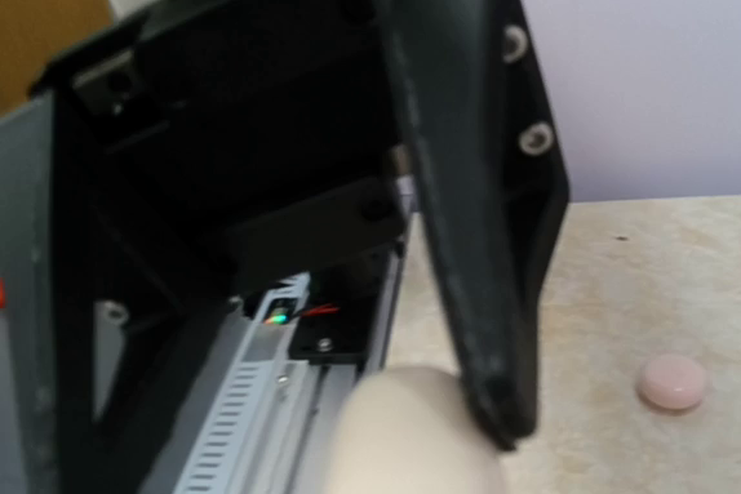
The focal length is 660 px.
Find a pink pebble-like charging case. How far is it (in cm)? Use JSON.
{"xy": [673, 379], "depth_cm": 45.1}
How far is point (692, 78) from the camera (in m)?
0.700
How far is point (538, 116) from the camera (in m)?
0.125
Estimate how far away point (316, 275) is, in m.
0.602
